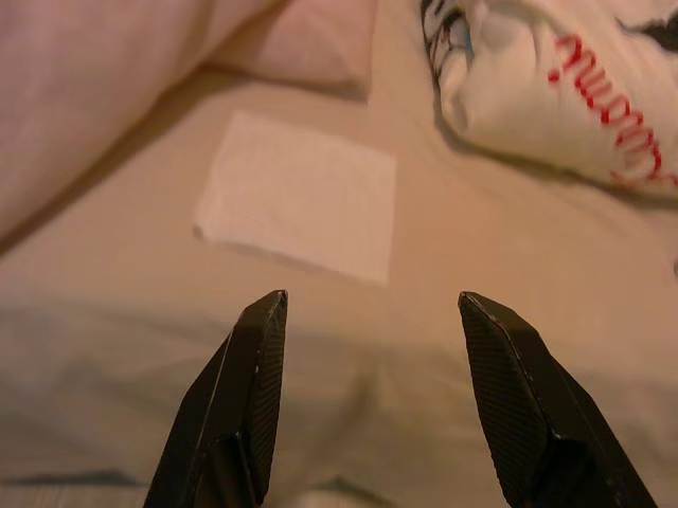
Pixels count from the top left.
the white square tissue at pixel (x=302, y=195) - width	10.3 centimeters.
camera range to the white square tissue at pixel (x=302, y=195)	23.9 centimeters.
